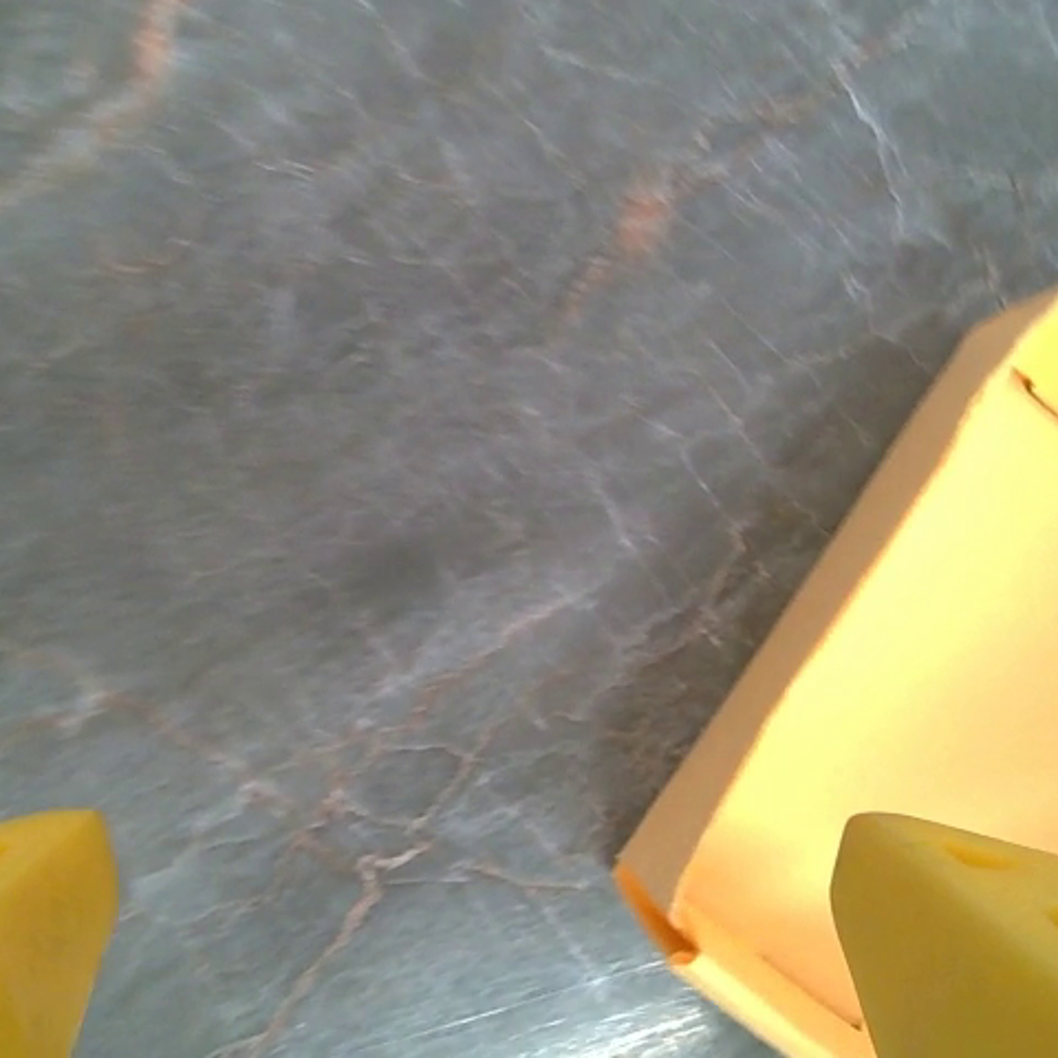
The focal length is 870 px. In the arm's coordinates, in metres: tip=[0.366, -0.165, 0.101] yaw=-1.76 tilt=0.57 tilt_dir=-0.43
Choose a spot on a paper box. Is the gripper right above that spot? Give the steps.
Paper box: pixel (968, 666)
Spot straight below the gripper: (413, 743)
Offset right in the picture ≈ 0.125 m
Offset up in the picture ≈ 0.013 m
Picture right, in the arm's axes = (cos(yaw), sin(yaw)) = (cos(-1.76), sin(-1.76)) = (-0.188, -0.982)
Picture up, in the arm's axes = (-sin(yaw), cos(yaw)) = (0.982, -0.188)
Move = offset right * picture right + offset up * picture up = 0.125 * (-0.188, -0.982) + 0.013 * (0.982, -0.188) = (-0.011, -0.125) m
Goal = tip + move = (0.366, -0.165) + (-0.011, -0.125) = (0.355, -0.290) m
Distance to move = sqrt((-0.011)^2 + (-0.125)^2) = 0.125 m
Lined up (within 0.02 m)? 0.125 >= 0.02, so no
